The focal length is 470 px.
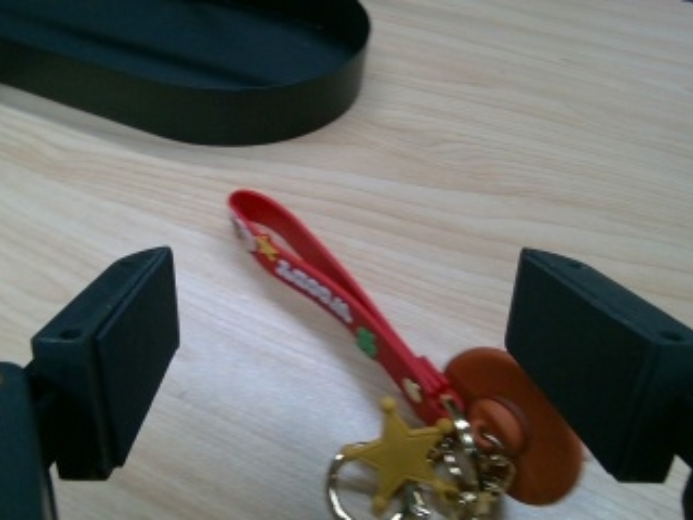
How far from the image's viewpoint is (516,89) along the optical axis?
0.954 ft

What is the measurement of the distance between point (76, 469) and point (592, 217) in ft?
0.720

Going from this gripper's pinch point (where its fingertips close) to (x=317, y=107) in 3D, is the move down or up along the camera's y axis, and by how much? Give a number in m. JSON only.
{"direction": "up", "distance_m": 0.083}

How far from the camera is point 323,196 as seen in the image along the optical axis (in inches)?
8.15

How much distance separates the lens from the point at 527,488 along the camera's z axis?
0.120m

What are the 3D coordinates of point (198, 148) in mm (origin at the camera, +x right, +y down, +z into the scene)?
(-71, -53, 218)

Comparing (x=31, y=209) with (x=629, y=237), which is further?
(x=629, y=237)

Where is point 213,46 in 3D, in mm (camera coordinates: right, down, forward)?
(-81, -130, 280)

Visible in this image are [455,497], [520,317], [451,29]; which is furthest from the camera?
[451,29]

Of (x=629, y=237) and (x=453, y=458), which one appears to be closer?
(x=453, y=458)

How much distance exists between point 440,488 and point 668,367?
0.073 meters

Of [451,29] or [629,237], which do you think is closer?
[629,237]

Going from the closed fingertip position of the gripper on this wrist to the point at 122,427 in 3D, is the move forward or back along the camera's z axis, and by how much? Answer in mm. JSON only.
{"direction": "back", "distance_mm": 42}

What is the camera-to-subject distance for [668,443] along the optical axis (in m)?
0.075

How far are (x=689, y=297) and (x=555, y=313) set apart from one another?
0.139m

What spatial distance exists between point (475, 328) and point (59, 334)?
13.8 cm

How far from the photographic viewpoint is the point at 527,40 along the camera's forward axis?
34.1 centimetres

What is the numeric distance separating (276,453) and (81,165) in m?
0.155

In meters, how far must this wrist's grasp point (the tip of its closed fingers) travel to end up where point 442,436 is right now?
0.047

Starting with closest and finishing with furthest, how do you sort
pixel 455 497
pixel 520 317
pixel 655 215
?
1. pixel 520 317
2. pixel 455 497
3. pixel 655 215

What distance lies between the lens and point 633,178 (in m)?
0.243

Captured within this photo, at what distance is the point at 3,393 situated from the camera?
2.22 inches

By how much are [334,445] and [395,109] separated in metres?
0.187

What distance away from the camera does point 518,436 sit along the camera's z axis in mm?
119

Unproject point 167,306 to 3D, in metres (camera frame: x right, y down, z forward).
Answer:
(-0.037, 0.010, 0.094)

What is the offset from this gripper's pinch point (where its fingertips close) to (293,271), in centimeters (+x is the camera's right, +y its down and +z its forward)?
(-1.7, -0.4, 4.9)

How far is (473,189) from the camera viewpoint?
8.76 inches
